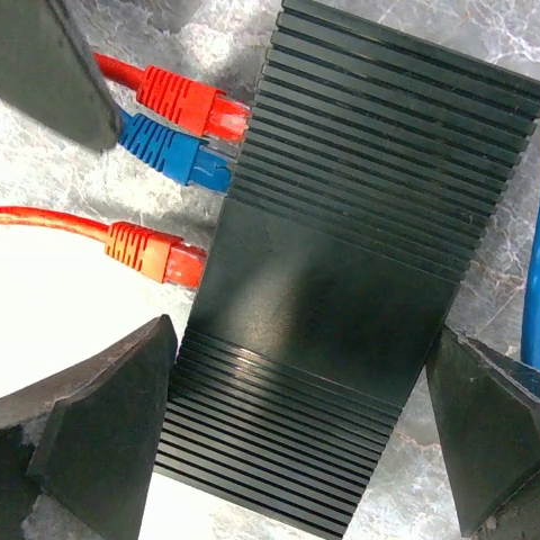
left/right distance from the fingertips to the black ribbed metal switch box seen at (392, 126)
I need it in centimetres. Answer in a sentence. That's 2.2 centimetres right.
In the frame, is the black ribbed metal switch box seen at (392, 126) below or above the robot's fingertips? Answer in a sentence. The black ribbed metal switch box seen at (392, 126) appears above the robot's fingertips in the frame.
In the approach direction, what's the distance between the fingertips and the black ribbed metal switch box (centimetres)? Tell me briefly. Still 1.8 centimetres.
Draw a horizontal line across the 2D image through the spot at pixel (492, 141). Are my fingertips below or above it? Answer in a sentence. In the 2D image, the fingertips are below the spot at pixel (492, 141).
